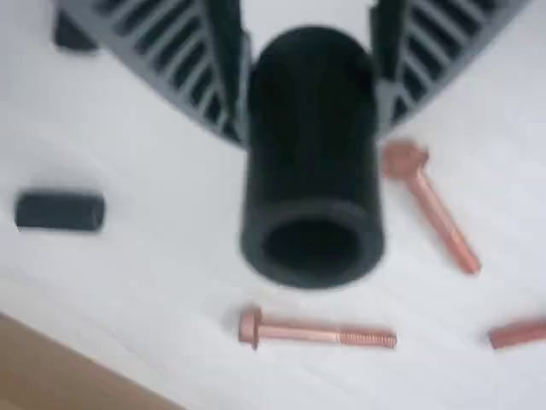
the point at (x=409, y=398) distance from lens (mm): 234
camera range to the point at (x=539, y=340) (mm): 231
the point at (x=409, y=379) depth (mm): 238
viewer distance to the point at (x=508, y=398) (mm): 226
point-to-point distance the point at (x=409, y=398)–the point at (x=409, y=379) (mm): 10
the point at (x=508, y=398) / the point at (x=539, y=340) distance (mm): 39
